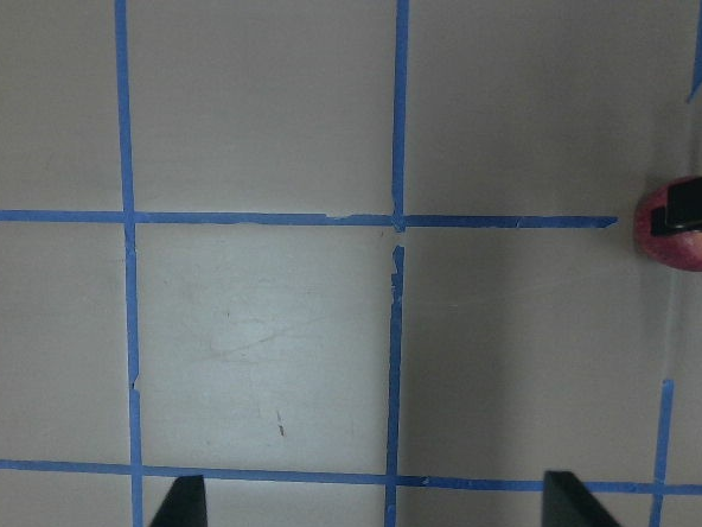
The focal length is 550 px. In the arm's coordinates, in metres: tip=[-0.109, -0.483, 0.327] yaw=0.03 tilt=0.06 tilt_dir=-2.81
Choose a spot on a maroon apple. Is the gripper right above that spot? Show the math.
Maroon apple: pixel (678, 249)
Where the gripper would land: (365, 305)
Offset right in the image ≈ 0.241 m
Offset up in the image ≈ 0.052 m
Image right, in the arm's axes = (cos(yaw), sin(yaw)) = (cos(0.03), sin(0.03)) = (1.000, 0.030)
Image up, in the arm's axes = (-sin(yaw), cos(yaw)) = (-0.030, 1.000)
Move = offset right × image right + offset up × image up = 0.241 × (1.000, 0.030) + 0.052 × (-0.030, 1.000) = (0.239, 0.059) m
Goal = tip + move = (-0.109, -0.483) + (0.239, 0.059) = (0.130, -0.424) m
Length of the move = √(0.239² + 0.059²) = 0.246 m
Lined up (within 0.02 m)? 0.246 ≥ 0.02, so no
